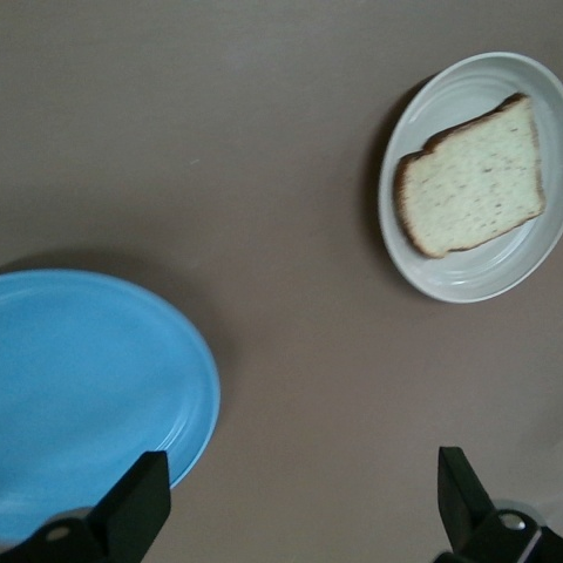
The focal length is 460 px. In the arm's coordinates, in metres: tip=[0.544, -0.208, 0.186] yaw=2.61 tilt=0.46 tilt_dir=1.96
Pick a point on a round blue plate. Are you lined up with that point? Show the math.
Round blue plate: at (68, 388)
Going straight down, the gripper lands at: (222, 285)
Gap right in the picture ≈ -0.112 m
Gap up in the picture ≈ -0.054 m
Picture right, in the arm's axes = (cos(yaw), sin(yaw)) = (cos(2.61), sin(2.61)) = (-0.862, 0.507)
Picture up, in the arm's axes = (-sin(yaw), cos(yaw)) = (-0.507, -0.862)
Move = gap right × picture right + gap up × picture up = -0.112 × (-0.862, 0.507) + (-0.054) × (-0.507, -0.862) = (0.124, -0.010) m
Goal = tip + move = (0.544, -0.208) + (0.124, -0.010) = (0.668, -0.218) m
Distance to move = √(0.124² + (-0.010)²) = 0.124 m
Lined up (within 0.02 m)? 0.124 ≥ 0.02, so no
